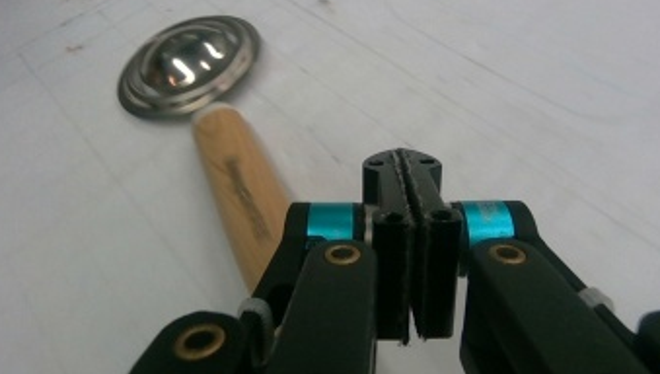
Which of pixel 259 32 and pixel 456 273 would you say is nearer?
pixel 456 273

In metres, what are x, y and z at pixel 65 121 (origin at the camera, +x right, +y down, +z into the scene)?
(-0.124, -0.031, 0.204)

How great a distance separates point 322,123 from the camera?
184 mm

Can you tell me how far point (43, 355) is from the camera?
0.148 metres

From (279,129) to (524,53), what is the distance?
4.68 inches

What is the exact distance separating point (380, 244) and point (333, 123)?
0.375 ft

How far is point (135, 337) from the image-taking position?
14.7cm

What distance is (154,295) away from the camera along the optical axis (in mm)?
154

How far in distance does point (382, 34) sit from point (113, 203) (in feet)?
0.474

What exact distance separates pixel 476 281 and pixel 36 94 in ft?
0.767

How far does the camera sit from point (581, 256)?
0.140 metres

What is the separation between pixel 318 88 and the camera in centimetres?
19.5

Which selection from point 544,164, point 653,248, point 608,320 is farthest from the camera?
point 544,164

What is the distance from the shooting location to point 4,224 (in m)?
0.178

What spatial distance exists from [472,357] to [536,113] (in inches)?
5.18

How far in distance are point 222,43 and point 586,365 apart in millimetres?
209

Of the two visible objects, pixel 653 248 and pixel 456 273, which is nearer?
pixel 456 273

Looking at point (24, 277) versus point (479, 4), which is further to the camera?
point (479, 4)

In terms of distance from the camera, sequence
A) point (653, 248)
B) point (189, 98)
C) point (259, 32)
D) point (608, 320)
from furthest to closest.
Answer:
point (259, 32), point (189, 98), point (653, 248), point (608, 320)

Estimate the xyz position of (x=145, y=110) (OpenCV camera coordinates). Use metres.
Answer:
(-0.086, -0.036, 0.201)

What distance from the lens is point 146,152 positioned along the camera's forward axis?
0.188 m

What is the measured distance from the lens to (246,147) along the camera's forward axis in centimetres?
17.2

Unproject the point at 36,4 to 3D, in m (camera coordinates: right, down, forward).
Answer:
(-0.176, -0.109, 0.258)
